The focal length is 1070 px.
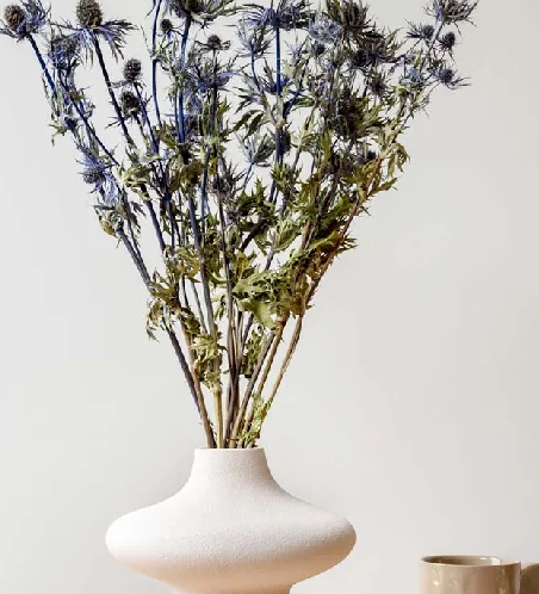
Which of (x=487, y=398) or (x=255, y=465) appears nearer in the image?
(x=255, y=465)

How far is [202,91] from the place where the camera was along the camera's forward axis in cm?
88

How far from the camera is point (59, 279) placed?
1274 millimetres

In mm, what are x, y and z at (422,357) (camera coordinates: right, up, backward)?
(184, -72, -1293)

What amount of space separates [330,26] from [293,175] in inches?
4.8

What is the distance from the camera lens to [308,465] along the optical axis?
1267 millimetres

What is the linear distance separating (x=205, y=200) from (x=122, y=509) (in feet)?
1.65

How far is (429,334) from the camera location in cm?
129

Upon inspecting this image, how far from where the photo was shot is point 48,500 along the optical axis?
1250 millimetres

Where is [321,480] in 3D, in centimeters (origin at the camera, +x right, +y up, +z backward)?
(6, -22, -127)

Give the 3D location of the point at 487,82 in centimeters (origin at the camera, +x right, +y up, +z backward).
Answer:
(26, 26, -132)

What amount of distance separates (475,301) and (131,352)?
42 cm

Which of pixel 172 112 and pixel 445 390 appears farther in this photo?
pixel 445 390

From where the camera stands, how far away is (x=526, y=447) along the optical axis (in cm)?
129

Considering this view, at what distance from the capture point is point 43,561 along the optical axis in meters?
1.25

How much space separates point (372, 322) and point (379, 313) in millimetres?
14

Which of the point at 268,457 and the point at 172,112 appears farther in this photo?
the point at 268,457

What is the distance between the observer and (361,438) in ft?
4.19

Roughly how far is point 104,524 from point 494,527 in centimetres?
46

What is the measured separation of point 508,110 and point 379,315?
0.29 meters

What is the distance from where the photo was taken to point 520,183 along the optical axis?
1.32 metres
